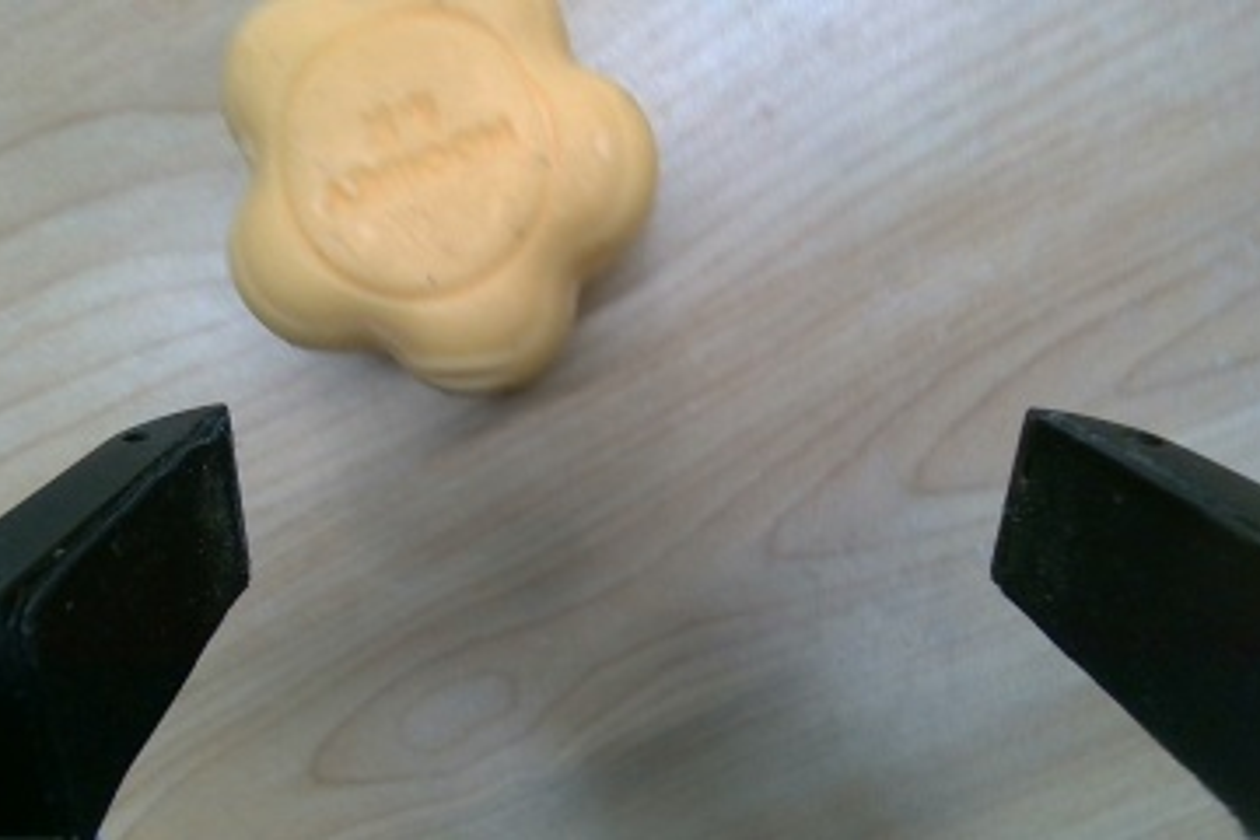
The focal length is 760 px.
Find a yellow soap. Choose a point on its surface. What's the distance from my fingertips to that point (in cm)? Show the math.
Where the fingertips would meet: pixel (604, 470), depth ≈ 11.4 cm
Yellow soap: pixel (453, 155), depth ≈ 10.2 cm
Forward = object depth - fingertip depth = 10.2 - 11.4 = -1.2 cm
Right of the fingertips ≈ -2.1 cm
Down from the fingertips ≈ -4.3 cm
Distance = √(forward² + right² + down²) = √((-1.2)² + (-2.1)² + (-4.3)²) = 4.9 cm
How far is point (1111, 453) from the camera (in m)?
0.073
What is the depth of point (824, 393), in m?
0.136
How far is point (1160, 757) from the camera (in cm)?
13.9
